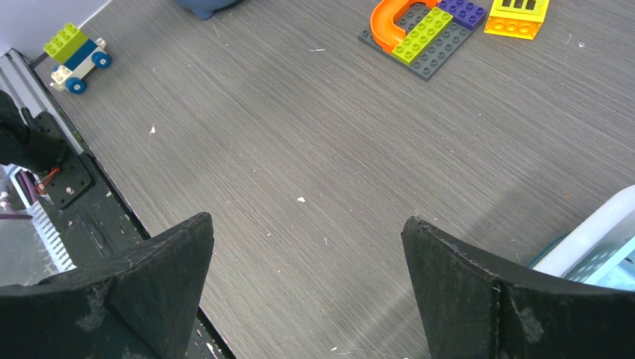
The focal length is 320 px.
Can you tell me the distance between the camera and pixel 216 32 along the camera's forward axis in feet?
1.83

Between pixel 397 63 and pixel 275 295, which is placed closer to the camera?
pixel 275 295

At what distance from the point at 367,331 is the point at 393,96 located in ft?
1.01

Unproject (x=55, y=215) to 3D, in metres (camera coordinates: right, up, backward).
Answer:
(-0.404, -0.049, -0.501)

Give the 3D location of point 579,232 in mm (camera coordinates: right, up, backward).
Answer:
(187, -35, -225)

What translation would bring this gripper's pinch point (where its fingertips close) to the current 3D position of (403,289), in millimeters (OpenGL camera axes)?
(107, -105, -225)

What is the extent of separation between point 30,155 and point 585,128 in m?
0.76

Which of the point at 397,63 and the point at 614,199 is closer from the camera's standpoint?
the point at 614,199

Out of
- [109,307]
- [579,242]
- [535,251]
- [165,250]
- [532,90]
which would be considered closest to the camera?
[109,307]

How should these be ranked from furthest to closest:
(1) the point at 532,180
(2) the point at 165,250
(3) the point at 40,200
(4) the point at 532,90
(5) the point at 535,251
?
(3) the point at 40,200 → (4) the point at 532,90 → (1) the point at 532,180 → (5) the point at 535,251 → (2) the point at 165,250

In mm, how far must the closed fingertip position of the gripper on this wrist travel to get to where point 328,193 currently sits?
280

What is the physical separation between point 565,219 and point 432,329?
34.8 cm

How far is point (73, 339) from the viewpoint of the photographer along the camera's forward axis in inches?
2.50

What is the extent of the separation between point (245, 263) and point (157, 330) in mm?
333

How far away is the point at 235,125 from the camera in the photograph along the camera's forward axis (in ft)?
1.61

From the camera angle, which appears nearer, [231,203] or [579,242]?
[579,242]

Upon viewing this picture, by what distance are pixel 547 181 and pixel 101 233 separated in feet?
1.99

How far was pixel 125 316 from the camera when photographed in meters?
0.08

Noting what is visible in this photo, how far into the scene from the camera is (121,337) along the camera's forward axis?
79 mm

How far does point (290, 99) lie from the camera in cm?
48.5

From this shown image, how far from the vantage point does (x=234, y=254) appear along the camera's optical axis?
1.407 feet

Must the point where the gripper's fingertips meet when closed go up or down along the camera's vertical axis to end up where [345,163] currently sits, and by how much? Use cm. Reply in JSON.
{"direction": "up", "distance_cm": 4.5}

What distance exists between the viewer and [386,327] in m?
0.37

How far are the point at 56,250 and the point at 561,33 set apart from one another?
78.4 centimetres

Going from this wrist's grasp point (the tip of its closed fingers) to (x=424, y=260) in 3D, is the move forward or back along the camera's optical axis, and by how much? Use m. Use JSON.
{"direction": "back", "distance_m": 0.029}

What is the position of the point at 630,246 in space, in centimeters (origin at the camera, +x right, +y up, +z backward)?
(22.1, -4.4, -22.3)

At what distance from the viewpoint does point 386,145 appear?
0.43 m
